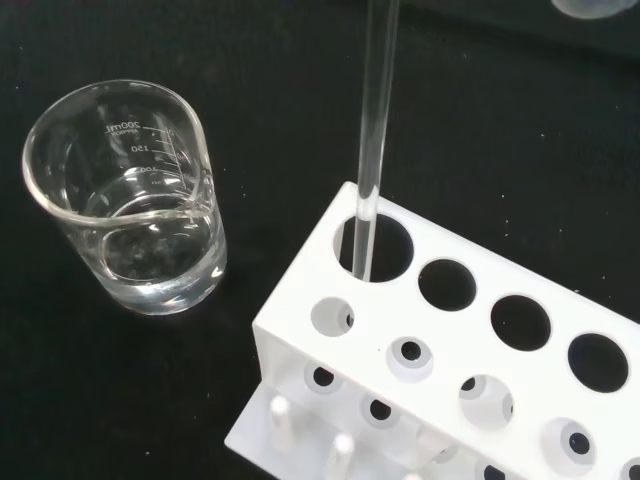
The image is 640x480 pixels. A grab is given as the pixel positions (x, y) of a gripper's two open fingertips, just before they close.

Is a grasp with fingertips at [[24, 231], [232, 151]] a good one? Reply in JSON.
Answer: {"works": true}

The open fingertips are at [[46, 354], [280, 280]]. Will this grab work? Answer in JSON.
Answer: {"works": false, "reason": "misses"}

